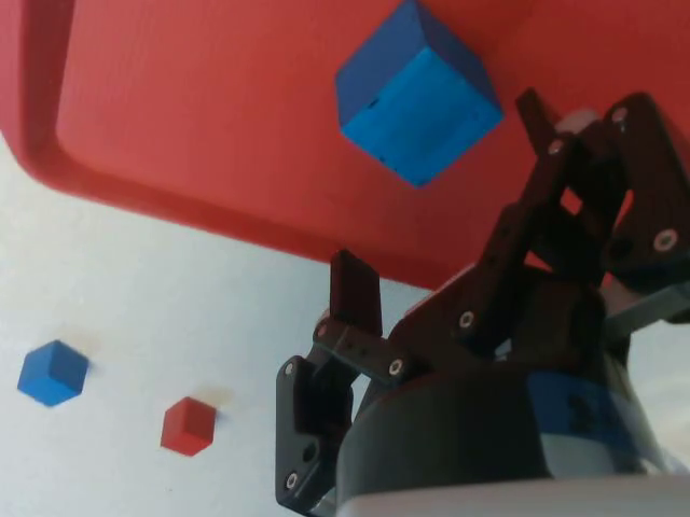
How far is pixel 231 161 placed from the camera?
0.335m

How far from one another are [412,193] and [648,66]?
0.128 metres

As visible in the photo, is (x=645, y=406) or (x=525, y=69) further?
(x=645, y=406)

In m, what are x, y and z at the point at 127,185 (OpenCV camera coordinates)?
(-0.113, -0.043, 0.339)

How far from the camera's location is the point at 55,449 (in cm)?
53.4

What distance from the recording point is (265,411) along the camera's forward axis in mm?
516

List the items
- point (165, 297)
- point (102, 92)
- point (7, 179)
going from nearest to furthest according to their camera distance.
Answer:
point (102, 92)
point (7, 179)
point (165, 297)

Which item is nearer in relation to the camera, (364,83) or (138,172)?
(364,83)

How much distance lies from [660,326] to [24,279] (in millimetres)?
421

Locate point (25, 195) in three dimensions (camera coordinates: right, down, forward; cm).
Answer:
(-16.7, -3.9, 34.4)

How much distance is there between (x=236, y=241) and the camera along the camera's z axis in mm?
379

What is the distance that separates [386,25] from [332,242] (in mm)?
135

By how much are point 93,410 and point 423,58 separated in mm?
380

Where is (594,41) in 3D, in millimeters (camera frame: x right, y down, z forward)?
(112, -104, 300)

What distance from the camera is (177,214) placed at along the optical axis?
34.5 centimetres

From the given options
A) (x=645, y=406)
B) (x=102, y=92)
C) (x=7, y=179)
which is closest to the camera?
(x=102, y=92)

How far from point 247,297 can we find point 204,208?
8.2cm

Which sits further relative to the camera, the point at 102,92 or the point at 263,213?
the point at 263,213

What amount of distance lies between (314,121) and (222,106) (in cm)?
4.4

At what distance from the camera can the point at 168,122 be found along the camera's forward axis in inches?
12.46

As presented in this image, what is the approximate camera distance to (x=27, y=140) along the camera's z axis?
1.017 ft

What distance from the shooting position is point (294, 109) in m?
0.315

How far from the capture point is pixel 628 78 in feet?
1.036
